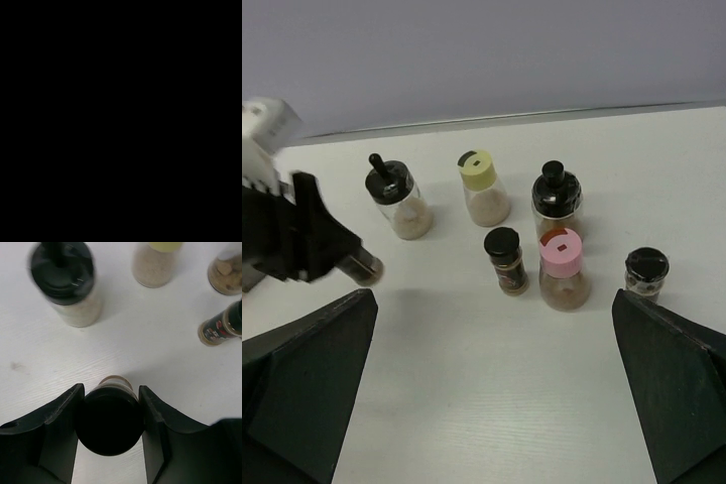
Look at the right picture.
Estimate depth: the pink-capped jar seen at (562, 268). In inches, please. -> Close to 16.5 in.
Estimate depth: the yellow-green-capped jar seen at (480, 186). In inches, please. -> Close to 20.7 in.
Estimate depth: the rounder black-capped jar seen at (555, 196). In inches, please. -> Close to 18.1 in.
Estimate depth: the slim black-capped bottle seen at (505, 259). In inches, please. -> Close to 17.5 in.
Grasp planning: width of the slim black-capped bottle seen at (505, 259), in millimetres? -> Something like 33 mm.
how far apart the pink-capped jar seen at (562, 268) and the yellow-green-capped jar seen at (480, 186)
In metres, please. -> My estimate is 0.170 m.
